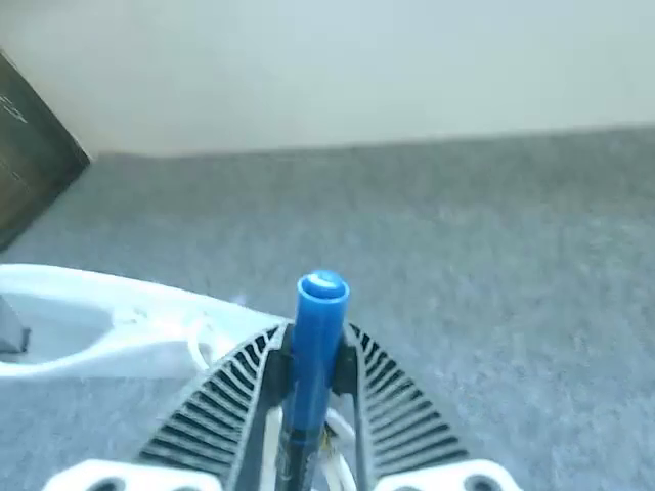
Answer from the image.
[INFO] the point at (x=378, y=351) distance from viewpoint: 0.114 m.
[INFO] nearer item, the point at (x=611, y=197) vs the point at (x=147, y=168): The point at (x=611, y=197).
[INFO] distance camera to the point at (x=139, y=216): 0.588 m.
[INFO] the point at (x=538, y=109) z-depth: 0.442 m.
[INFO] greater camera distance (the point at (x=238, y=410), the point at (x=191, y=169)): The point at (x=191, y=169).
